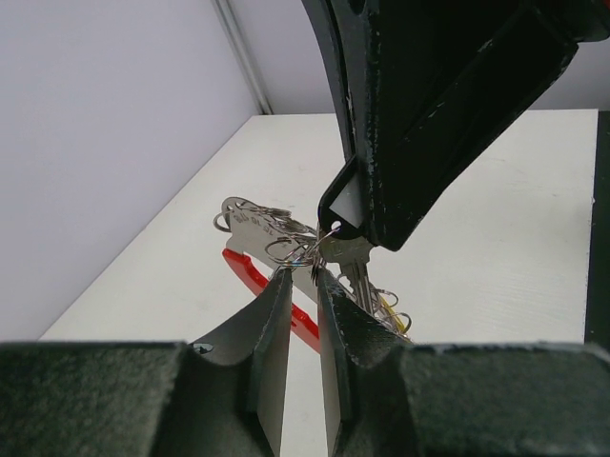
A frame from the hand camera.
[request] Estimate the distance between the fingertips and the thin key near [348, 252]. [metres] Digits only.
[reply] 0.021
